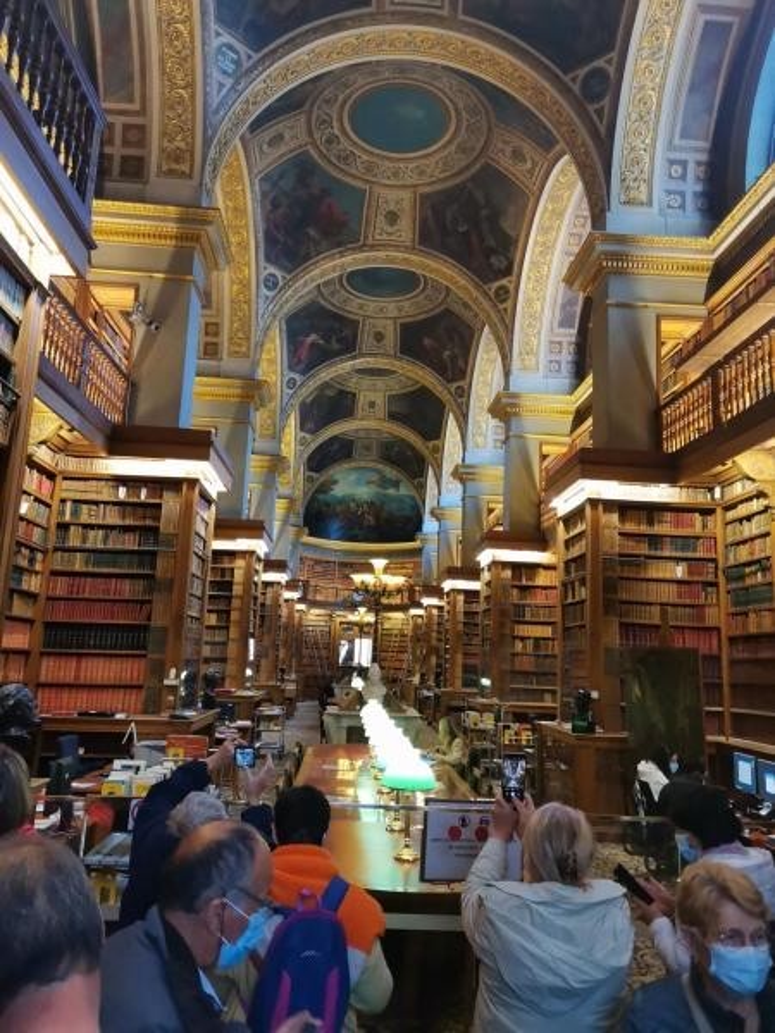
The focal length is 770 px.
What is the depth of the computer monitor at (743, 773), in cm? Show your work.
Endpoints: (744, 753), (745, 793)
Actual span ≈ 27.3 cm
Span in the image = √((745 - 744)² + (793 - 753)²) = 40 px
Distance = focal length · actual span / span in the image = 770 · 27.3 / 40 = 525.5 cm
